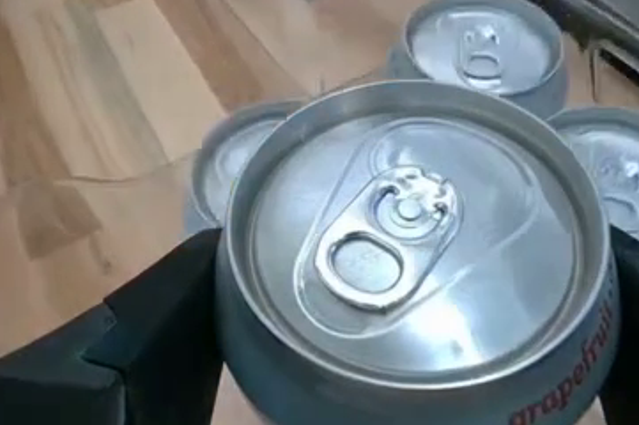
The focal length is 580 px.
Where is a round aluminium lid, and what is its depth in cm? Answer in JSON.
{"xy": [482, 39], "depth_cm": 19.9}
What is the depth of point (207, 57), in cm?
39.0
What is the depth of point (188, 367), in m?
0.080
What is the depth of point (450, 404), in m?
0.068
